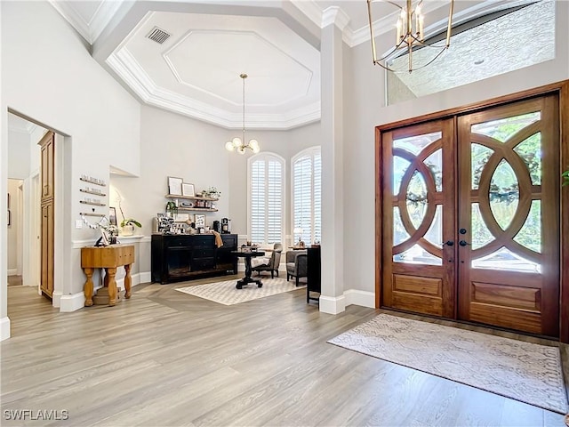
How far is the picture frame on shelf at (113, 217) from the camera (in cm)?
598.0
